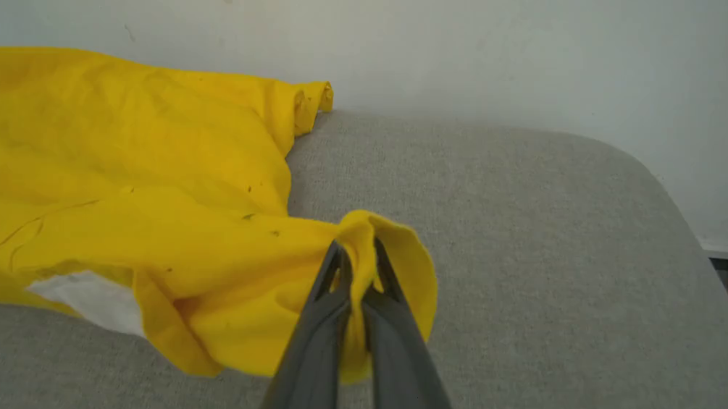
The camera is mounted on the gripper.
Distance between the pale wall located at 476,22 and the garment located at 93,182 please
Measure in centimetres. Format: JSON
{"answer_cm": 36.6}

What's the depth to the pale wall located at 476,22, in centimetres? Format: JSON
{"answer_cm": 36.5}

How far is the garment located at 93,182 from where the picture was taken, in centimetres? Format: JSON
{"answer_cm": 22.3}

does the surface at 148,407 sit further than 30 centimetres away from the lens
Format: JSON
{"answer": false}

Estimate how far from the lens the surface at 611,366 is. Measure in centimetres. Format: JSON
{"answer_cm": 21.0}

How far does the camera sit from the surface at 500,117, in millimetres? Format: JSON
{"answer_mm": 462}

